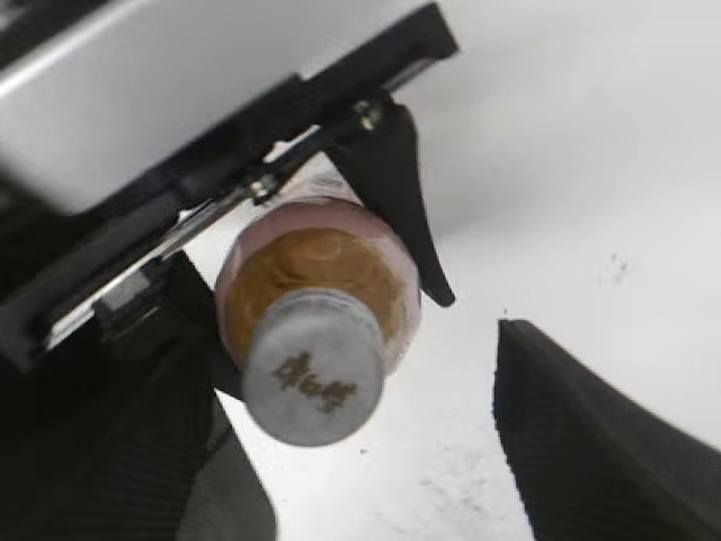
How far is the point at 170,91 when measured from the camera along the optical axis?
0.081 meters

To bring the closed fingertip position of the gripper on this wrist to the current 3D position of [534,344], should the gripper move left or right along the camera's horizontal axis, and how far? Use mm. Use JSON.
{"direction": "right", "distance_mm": 33}

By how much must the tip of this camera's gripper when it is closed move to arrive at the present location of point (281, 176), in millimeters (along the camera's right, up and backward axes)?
(-21, 45, -25)

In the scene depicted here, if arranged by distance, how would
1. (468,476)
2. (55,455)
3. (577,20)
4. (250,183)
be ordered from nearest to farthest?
(55,455) → (250,183) → (577,20) → (468,476)

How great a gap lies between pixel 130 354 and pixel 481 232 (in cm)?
22.3

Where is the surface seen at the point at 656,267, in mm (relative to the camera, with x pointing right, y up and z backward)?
(177, -11, -337)

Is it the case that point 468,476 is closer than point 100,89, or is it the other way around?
point 100,89

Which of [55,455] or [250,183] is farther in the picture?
[250,183]

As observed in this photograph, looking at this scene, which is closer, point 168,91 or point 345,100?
point 168,91

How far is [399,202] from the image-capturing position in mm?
169

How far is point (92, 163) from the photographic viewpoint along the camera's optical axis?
8.2 centimetres

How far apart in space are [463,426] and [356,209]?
0.754 feet

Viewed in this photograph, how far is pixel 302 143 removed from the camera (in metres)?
0.159

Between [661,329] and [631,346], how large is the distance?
21mm

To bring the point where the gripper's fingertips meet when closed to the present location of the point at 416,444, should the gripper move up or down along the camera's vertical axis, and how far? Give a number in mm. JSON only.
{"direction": "down", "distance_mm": 97}

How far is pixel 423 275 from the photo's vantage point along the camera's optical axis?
184 millimetres

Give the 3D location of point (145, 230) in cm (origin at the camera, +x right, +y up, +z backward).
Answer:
(-5.7, 0.5, -14.6)

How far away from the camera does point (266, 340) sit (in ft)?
0.361

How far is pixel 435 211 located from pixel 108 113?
257 mm

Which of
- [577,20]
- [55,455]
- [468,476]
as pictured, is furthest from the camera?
[468,476]

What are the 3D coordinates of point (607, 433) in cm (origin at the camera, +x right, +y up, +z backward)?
(3.4, -2.5, -7.7)

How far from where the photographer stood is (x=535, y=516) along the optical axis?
10.1 cm

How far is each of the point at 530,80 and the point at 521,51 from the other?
17mm

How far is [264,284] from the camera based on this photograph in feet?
0.469

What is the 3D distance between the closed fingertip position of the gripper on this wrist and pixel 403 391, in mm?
231

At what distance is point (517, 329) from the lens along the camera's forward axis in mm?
111

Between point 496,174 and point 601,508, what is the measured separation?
0.864 ft
